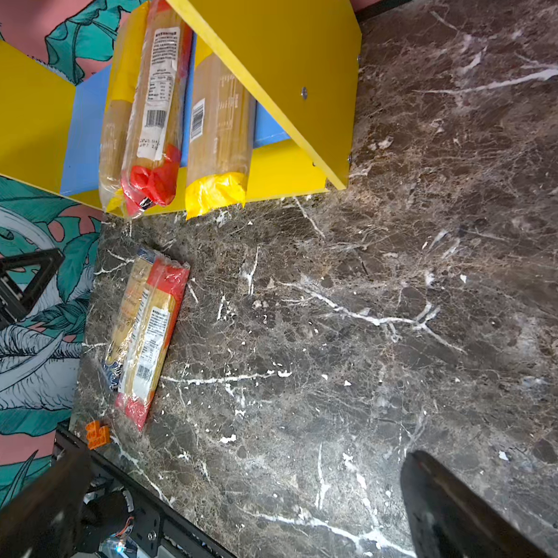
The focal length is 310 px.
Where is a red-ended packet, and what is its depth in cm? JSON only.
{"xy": [168, 277], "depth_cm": 54.3}
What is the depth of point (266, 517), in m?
0.417
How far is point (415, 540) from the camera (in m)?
0.087
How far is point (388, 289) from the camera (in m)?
0.363
